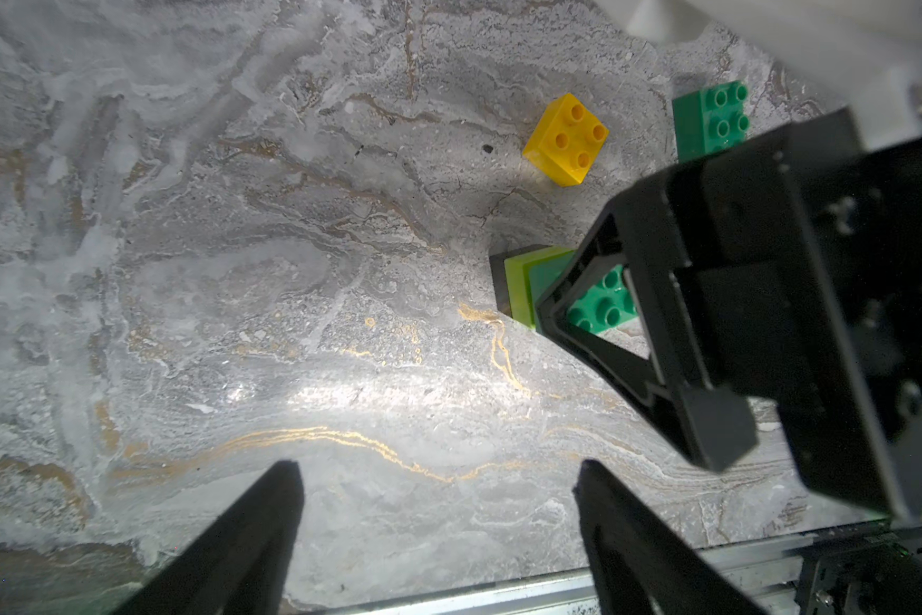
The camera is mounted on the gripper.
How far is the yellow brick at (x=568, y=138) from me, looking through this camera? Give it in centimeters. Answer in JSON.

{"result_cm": 18.2}

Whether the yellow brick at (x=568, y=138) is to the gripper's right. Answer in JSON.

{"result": true}

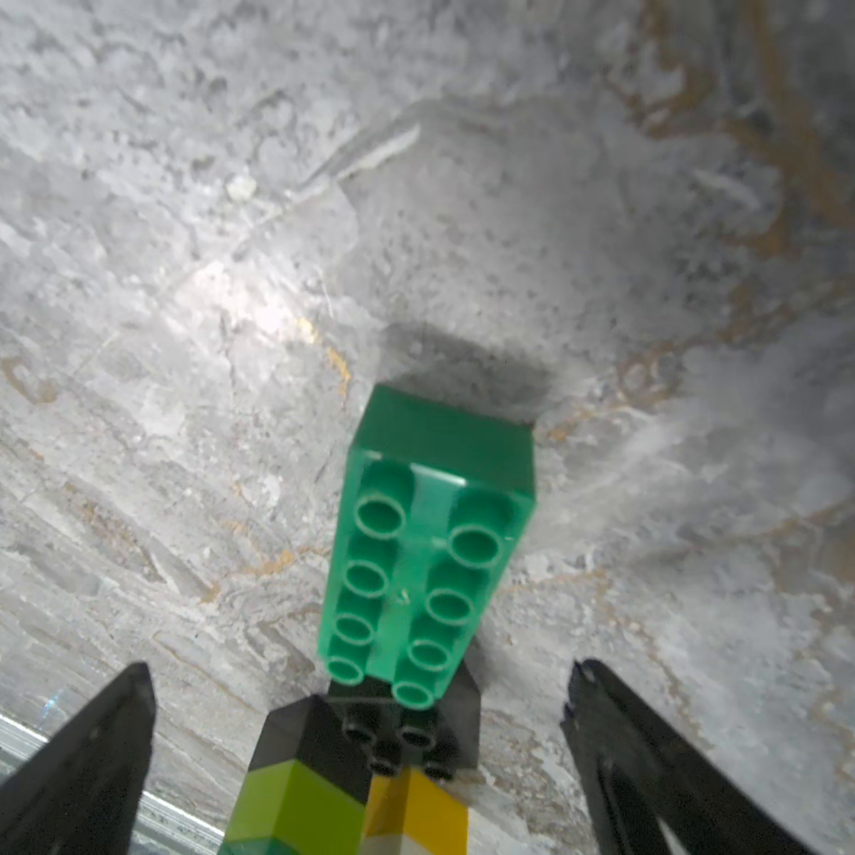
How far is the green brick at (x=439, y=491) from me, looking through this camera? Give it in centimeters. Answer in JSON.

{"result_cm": 7.9}

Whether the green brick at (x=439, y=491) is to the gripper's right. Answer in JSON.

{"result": true}

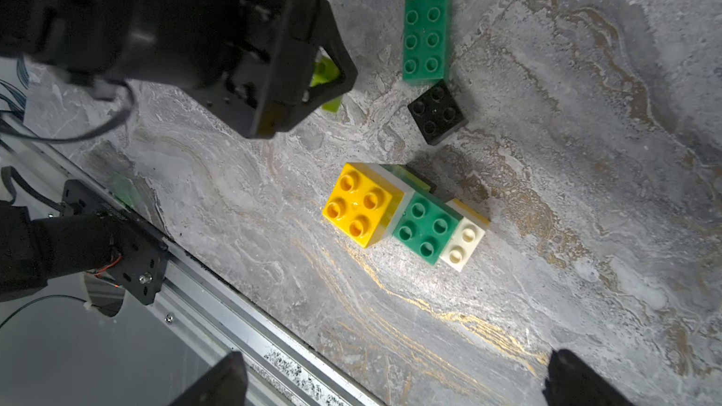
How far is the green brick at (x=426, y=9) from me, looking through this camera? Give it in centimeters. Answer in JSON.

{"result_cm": 22.9}

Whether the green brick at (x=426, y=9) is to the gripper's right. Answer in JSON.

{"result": true}

